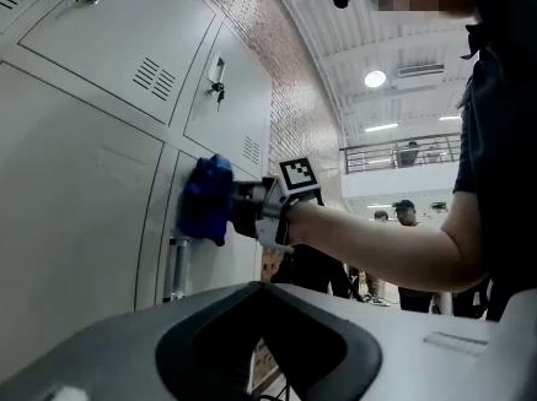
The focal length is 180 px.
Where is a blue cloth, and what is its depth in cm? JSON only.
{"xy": [207, 205], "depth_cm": 31.3}
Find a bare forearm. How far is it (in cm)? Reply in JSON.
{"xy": [336, 228], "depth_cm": 29.1}
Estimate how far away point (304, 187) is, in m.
0.300
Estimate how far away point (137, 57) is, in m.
0.229
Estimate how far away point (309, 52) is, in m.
3.478
